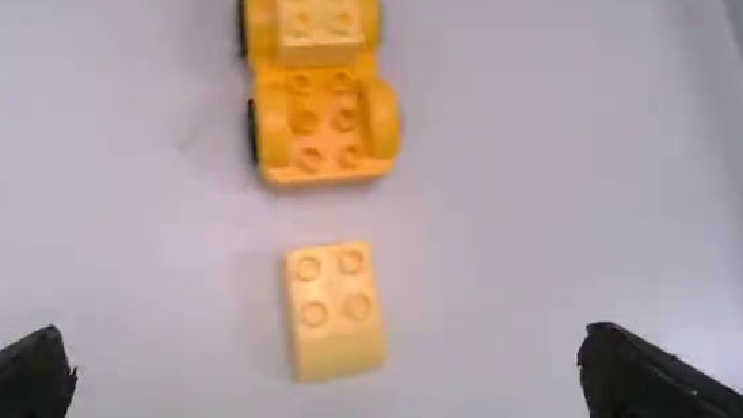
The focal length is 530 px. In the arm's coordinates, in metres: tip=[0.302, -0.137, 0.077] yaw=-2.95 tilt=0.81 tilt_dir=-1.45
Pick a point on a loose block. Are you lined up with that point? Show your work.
Loose block: pixel (335, 314)
Where the gripper would land if it went straight down: (307, 355)
Offset right in the picture ≈ 0.010 m
Offset up in the picture ≈ 0.014 m
Picture right, in the arm's axes = (cos(yaw), sin(yaw)) = (cos(-2.95), sin(-2.95)) = (-0.982, -0.190)
Picture up, in the arm's axes = (-sin(yaw), cos(yaw)) = (0.190, -0.982)
Move = offset right · picture right + offset up · picture up = 0.010 · (-0.982, -0.190) + 0.014 · (0.190, -0.982) = (-0.007, -0.016) m
Goal = tip + move = (0.302, -0.137) + (-0.007, -0.016) = (0.295, -0.153) m
Length of the move = √((-0.007)² + (-0.016)²) = 0.017 m
Lined up (within 0.02 m)? 0.017 < 0.02, so yes
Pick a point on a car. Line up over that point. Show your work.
Car: pixel (323, 124)
Where the gripper would land if it went straight down: (307, 355)
Offset right in the picture ≈ 0.006 m
Offset up in the picture ≈ 0.087 m
Picture right, in the arm's axes = (cos(yaw), sin(yaw)) = (cos(-2.95), sin(-2.95)) = (-0.982, -0.190)
Picture up, in the arm's axes = (-sin(yaw), cos(yaw)) = (0.190, -0.982)
Move = offset right · picture right + offset up · picture up = 0.006 · (-0.982, -0.190) + 0.087 · (0.190, -0.982) = (0.011, -0.087) m
Goal = tip + move = (0.302, -0.137) + (0.011, -0.087) = (0.313, -0.224) m
Length of the move = √(0.011² + (-0.087)²) = 0.088 m
Already lined up (within 0.02 m)? 0.088 ≥ 0.02, so no
